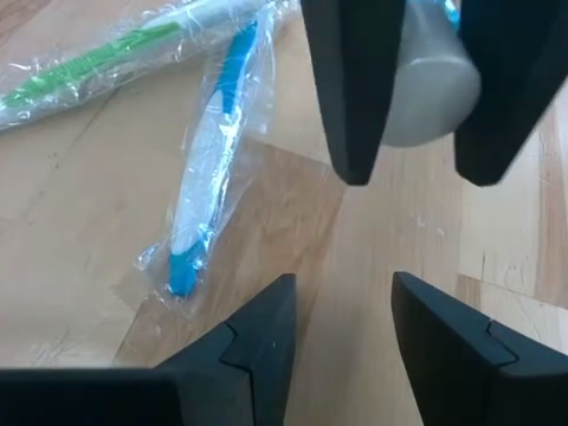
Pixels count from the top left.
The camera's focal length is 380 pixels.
Need to know the nearer one: the spot at x=342, y=356 or the cap at x=431, y=82.
Answer:
the cap at x=431, y=82
Is the spot at x=523, y=84 set back farther from the camera than the spot at x=37, y=286? Yes or no?
Answer:
no
At what distance from the camera does the spot at x=134, y=104 appear?
Answer:
about 14.0 cm
Depth to the spot at x=5, y=279, please.
Answer:
about 10.6 cm
Estimate the camera's range to the spot at x=244, y=277.
Answer:
about 11.4 cm
